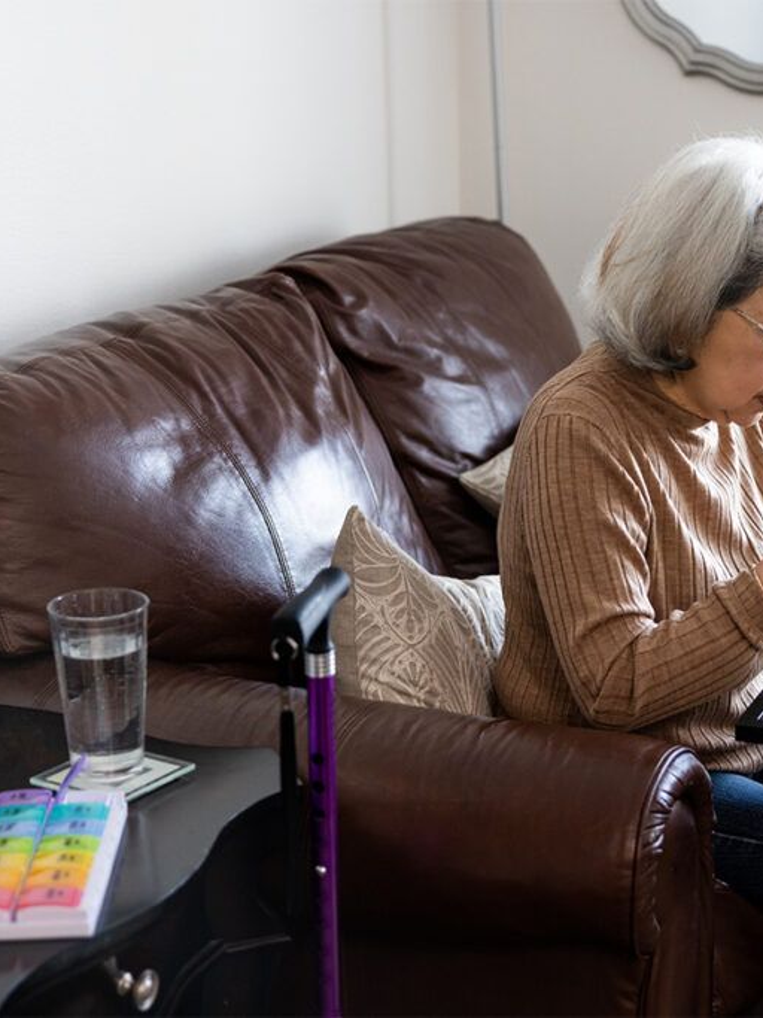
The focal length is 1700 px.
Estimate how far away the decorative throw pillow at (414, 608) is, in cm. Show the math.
Opposite edges: (359, 507), (360, 699)
Physical size ~ 20.6 cm
Size in pixels = sqrt((360 - 359)**2 + (699 - 507)**2) = 192 px
Distance from the camera = focal length * physical size / size in pixels = 1700 * 20.6 / 192 = 182.4 cm
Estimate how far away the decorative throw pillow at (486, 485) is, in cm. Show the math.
Opposite edges: (458, 480), (513, 447)
Physical size ~ 8.8 cm
Size in pixels = sqrt((513 - 458)**2 + (480 - 447)**2) = 64 px
Distance from the camera = focal length * physical size / size in pixels = 1700 * 8.8 / 64 = 233.8 cm
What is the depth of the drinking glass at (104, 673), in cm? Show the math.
Opposite edges: (98, 586), (98, 781)
Physical size ~ 16.3 cm
Size in pixels = 781 - 586 = 195 px
Distance from the camera = focal length * physical size / size in pixels = 1700 * 16.3 / 195 = 142.1 cm
